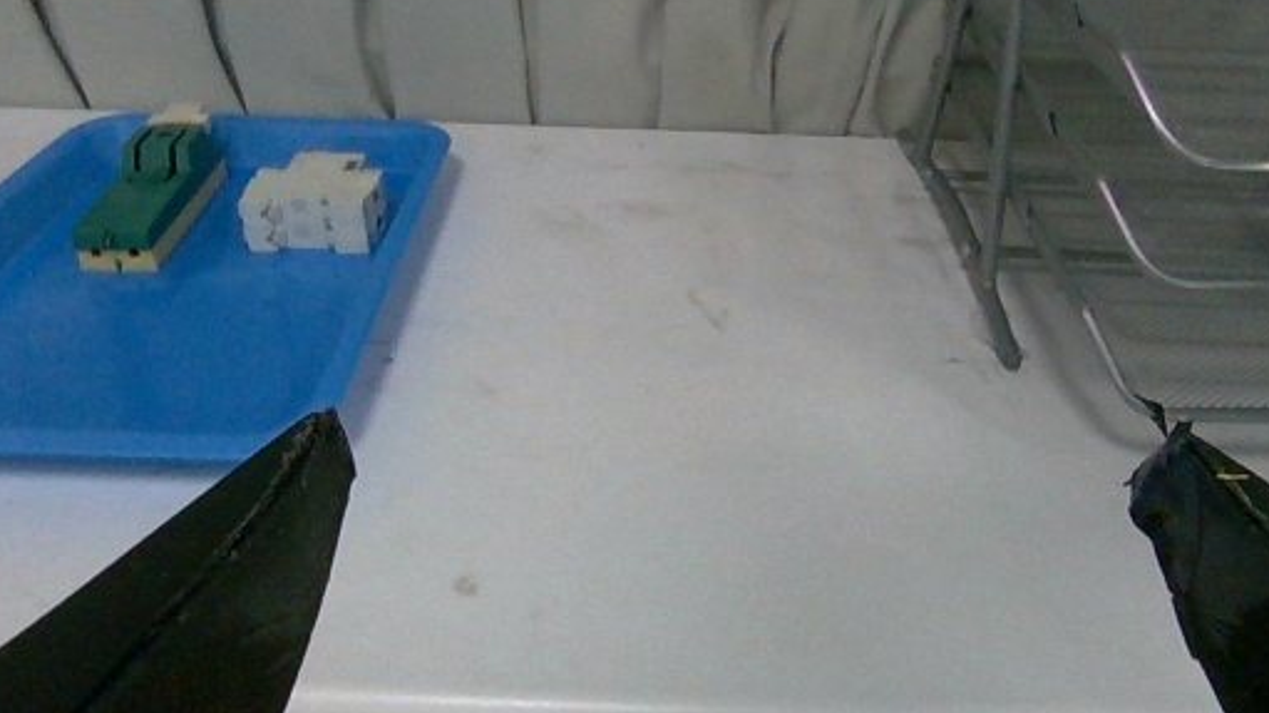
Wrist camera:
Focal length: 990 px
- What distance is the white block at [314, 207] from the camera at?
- 58.3 cm.
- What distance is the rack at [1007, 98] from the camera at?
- 52.7 cm.
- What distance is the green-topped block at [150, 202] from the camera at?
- 58.5 cm.
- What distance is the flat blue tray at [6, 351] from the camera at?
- 51.8 cm.
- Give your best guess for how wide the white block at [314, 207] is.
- 8.4 cm.
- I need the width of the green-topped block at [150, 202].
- 5.4 cm.
